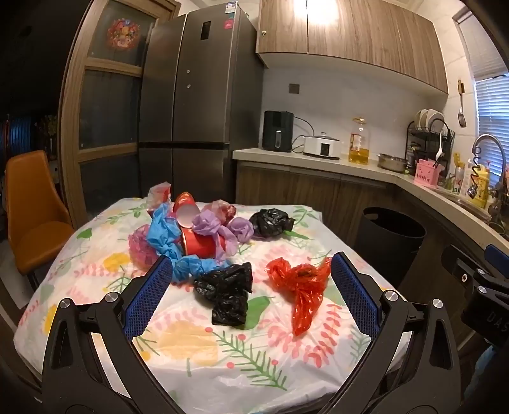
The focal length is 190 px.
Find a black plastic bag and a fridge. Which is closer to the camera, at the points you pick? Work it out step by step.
Black plastic bag: at (269, 223), depth: about 45.1 cm
Fridge: at (200, 104), depth: about 95.0 cm
Comparison: 45.1 < 95.0
Closer to the camera: black plastic bag
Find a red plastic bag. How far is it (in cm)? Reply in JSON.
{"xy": [306, 281], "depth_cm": 27.1}
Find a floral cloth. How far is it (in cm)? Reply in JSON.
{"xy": [179, 331], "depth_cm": 20.4}
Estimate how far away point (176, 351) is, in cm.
17.4
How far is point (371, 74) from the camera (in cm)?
102.1
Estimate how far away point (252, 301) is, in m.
0.286
